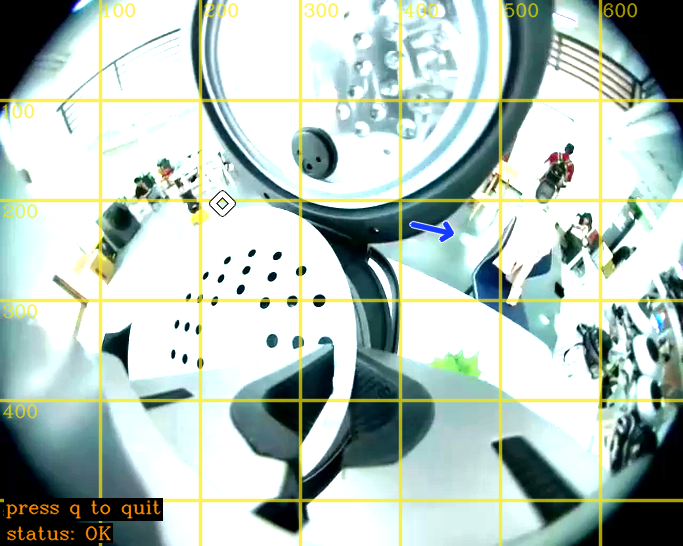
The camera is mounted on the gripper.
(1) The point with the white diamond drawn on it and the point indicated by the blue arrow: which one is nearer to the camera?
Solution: The point indicated by the blue arrow, it seems.
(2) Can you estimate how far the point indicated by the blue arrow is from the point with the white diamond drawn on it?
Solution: Roughly 3.2 metres.
